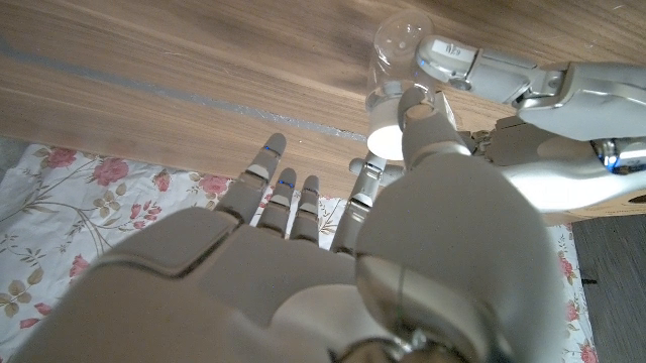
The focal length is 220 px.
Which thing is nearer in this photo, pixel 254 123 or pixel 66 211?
pixel 254 123

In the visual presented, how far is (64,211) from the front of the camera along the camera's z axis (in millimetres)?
436

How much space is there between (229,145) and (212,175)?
0.165 m

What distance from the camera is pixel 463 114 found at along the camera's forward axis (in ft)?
1.041

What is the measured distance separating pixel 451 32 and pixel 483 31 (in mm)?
30

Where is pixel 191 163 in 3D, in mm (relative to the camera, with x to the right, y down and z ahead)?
(-301, -52, 497)

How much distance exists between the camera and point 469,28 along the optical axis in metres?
0.217

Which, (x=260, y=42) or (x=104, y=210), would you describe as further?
(x=104, y=210)

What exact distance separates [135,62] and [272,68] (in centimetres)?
16.5

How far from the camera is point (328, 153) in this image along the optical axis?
16.83 inches

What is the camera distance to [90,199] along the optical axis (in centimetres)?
45.6

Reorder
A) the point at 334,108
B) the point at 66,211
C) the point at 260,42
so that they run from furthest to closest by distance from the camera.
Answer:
the point at 66,211 > the point at 334,108 > the point at 260,42

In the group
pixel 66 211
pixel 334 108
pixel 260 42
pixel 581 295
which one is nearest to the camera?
pixel 260 42

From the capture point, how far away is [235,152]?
1.454 feet

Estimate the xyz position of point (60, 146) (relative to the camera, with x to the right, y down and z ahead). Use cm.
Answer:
(-54.5, -8.0, 45.7)

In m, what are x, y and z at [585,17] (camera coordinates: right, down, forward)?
(0.234, -0.144, 0.203)

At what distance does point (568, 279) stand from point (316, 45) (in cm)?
109.2

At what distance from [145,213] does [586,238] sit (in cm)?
247.9

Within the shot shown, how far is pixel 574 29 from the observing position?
0.213m

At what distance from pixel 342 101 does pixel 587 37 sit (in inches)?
9.85

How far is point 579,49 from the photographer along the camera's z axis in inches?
9.00

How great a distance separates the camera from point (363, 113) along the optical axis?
12.85 inches

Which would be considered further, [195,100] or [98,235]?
[98,235]
